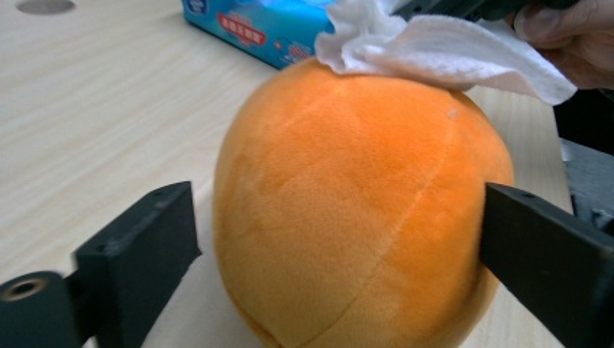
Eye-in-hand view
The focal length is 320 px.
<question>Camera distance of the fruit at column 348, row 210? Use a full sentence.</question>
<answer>Measured from the camera, the fruit at column 348, row 210 is 8.7 centimeters away.</answer>
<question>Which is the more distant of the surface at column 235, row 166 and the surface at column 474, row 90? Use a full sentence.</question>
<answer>In this photo, of the surface at column 235, row 166 and the surface at column 474, row 90, the more distant one is the surface at column 474, row 90.</answer>
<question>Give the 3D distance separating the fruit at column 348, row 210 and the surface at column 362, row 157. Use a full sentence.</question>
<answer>A straight line from the fruit at column 348, row 210 to the surface at column 362, row 157 would be 1.6 centimeters long.</answer>
